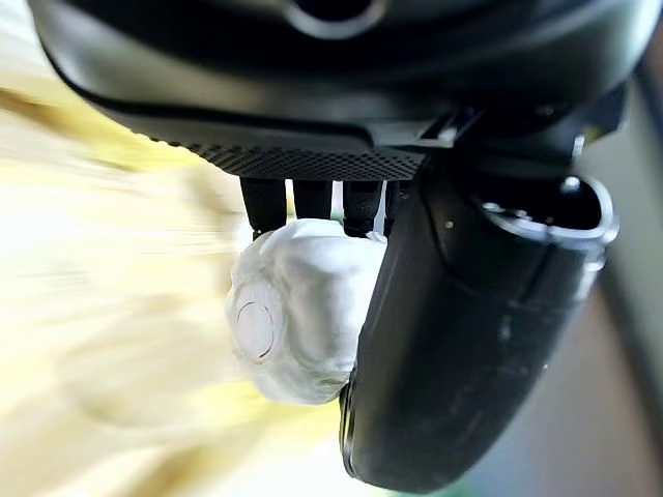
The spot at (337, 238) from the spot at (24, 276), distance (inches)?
That's roughly 6.7 in.
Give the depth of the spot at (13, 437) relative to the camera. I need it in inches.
About 5.4 in from the camera.
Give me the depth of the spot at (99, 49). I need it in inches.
Roughly 1.7 in.
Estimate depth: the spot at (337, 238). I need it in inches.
Estimated at 4.7 in.
